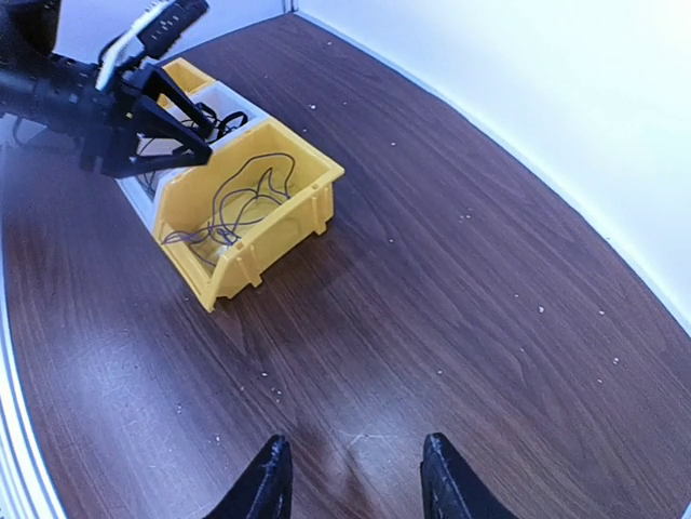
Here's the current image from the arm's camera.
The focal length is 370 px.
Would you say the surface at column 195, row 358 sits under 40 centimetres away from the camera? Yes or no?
yes

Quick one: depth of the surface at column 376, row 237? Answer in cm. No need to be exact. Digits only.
40

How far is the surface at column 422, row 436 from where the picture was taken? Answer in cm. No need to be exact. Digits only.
29

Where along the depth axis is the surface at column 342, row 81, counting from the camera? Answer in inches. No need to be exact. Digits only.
22

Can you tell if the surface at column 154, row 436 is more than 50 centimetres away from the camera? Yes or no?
no

